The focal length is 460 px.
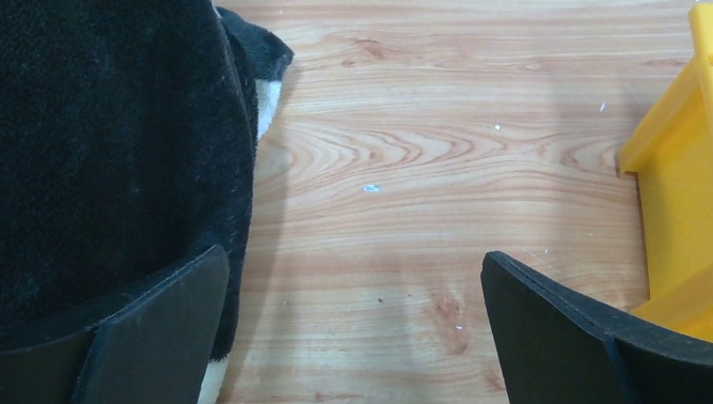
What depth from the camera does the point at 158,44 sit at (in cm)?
16.0

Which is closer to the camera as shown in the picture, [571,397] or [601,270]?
[571,397]

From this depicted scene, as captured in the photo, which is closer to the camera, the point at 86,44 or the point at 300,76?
the point at 86,44

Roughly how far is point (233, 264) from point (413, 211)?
0.098m

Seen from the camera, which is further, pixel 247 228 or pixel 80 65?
pixel 247 228

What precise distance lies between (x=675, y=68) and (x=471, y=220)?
6.72 inches

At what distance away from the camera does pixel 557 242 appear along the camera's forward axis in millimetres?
228

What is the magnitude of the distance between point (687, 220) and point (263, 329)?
0.188m

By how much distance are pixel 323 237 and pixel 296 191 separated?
3.2 cm

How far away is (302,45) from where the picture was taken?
30.4 centimetres

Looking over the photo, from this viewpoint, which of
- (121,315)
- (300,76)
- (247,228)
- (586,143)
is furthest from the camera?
(300,76)

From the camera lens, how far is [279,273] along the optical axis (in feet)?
0.742

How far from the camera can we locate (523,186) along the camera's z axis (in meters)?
0.245

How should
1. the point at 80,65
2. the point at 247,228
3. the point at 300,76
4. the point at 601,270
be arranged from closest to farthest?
the point at 80,65
the point at 247,228
the point at 601,270
the point at 300,76

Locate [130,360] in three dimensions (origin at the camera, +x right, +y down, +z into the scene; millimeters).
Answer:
(-45, 32, 91)

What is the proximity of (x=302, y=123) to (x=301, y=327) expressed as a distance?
0.120 meters

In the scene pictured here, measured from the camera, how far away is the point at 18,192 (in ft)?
0.342

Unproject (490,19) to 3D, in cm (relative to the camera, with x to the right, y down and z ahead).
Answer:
(9.0, -12.2, 30.9)

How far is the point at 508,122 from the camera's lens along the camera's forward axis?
26.6 cm

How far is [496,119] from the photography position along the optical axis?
267 mm

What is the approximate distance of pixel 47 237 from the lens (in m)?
0.113

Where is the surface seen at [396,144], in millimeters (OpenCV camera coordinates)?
(23, -32, 262)

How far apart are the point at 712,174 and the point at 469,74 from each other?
5.75 inches
